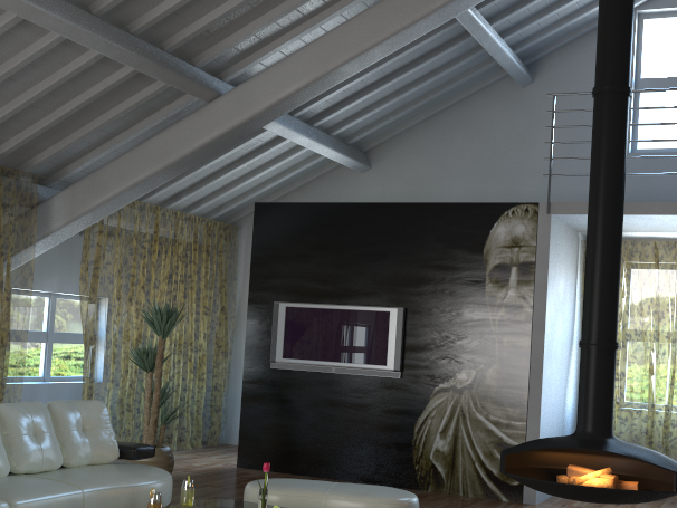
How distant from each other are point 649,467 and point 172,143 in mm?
4565

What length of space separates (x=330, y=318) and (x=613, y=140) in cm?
376

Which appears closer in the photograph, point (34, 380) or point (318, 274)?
point (318, 274)

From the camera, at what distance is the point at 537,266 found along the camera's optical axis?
8.56 meters

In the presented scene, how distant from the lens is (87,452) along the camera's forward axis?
20.7 feet

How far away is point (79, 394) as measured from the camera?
34.5 feet

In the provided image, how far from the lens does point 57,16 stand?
21.1 ft

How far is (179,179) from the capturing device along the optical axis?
1005cm

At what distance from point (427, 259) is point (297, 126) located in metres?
1.84

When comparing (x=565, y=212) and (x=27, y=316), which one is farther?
(x=27, y=316)

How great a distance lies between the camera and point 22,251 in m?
13.3

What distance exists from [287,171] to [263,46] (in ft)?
9.37

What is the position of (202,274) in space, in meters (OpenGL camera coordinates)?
(-2.96, -0.44, -21.62)

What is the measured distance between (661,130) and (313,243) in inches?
147

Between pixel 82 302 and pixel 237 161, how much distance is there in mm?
7922

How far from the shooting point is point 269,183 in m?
11.1

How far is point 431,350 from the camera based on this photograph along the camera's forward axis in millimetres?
8887

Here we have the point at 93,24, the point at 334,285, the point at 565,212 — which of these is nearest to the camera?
the point at 93,24

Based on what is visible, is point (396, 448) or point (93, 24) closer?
point (93, 24)

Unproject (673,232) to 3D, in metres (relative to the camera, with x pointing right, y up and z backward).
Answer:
(3.13, 0.20, -9.24)

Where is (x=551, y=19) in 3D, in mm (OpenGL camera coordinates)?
(2091, 2301, -9816)

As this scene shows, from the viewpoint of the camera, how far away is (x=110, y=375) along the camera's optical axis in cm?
1456

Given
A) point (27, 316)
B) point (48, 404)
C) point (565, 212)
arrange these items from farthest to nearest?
point (27, 316)
point (565, 212)
point (48, 404)
